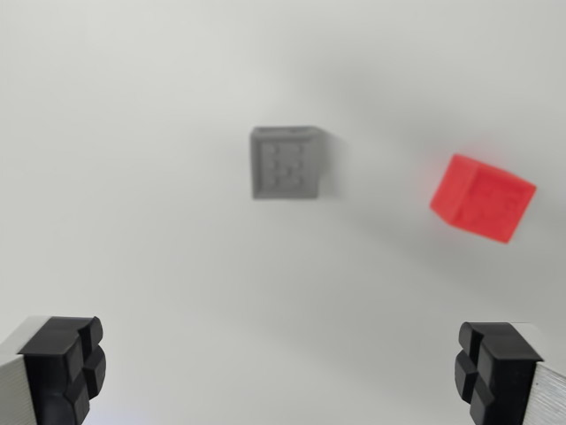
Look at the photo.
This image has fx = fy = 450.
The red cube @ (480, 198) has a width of 7.1 centimeters.
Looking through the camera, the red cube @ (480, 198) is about 36.8 centimeters away.
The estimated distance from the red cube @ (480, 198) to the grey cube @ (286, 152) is 16.3 centimeters.
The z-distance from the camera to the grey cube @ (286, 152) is 35.9 centimeters.
